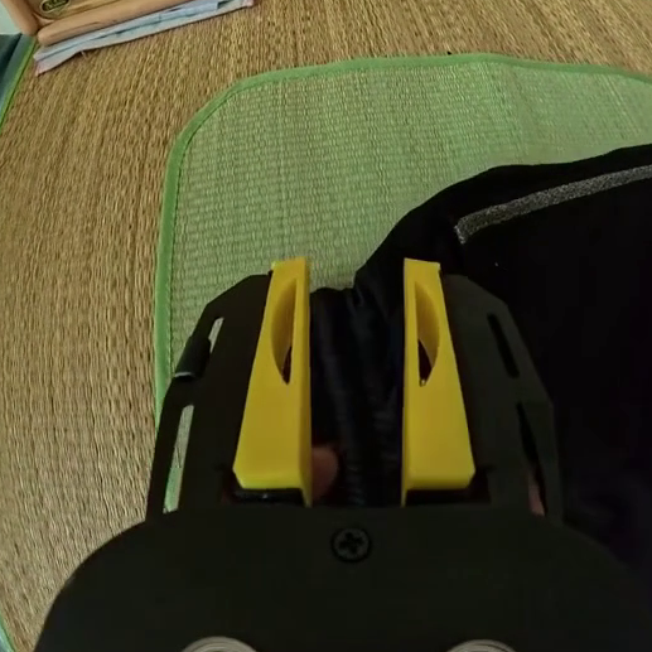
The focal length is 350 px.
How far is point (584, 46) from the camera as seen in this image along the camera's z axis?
0.316m

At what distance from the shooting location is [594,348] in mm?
241

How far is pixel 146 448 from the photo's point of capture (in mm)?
276

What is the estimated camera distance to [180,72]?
34.1 cm

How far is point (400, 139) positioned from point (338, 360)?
221 mm

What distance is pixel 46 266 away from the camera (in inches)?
12.22

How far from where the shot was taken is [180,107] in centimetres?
33.2

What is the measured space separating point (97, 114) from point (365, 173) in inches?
13.62

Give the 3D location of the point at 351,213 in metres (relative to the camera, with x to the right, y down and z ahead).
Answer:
(0.021, -0.097, 0.298)

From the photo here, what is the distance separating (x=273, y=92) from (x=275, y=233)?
16.9 cm

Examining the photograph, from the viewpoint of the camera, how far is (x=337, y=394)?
0.237m

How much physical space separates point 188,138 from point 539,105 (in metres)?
0.391

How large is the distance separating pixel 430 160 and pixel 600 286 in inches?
7.68

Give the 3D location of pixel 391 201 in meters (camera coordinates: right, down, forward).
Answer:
(0.058, -0.110, 0.298)

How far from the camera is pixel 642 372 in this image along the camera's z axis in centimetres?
23.2

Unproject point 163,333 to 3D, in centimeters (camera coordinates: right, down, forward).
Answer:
(-14.0, 0.9, 29.1)

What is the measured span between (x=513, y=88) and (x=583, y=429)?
36.1cm

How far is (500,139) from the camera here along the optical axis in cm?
30.0
